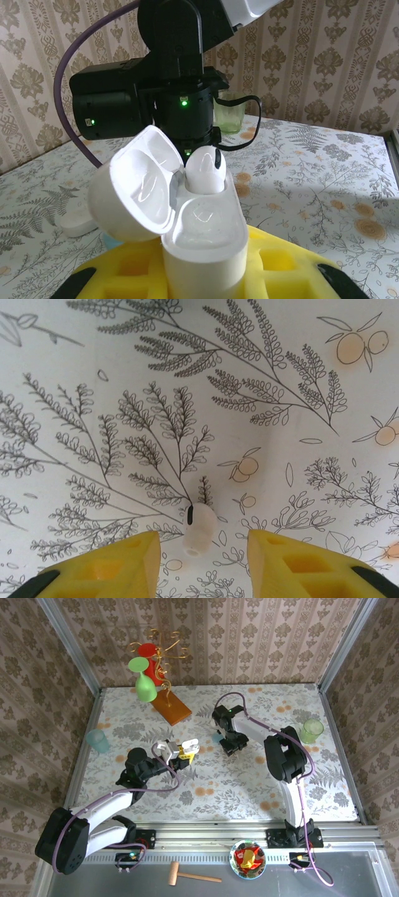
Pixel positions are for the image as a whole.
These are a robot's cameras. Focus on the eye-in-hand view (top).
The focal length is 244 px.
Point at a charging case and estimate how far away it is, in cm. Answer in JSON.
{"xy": [206, 240], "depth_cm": 6.0}
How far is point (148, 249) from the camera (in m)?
0.073
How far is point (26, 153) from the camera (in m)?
0.541
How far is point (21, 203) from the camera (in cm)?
41.6
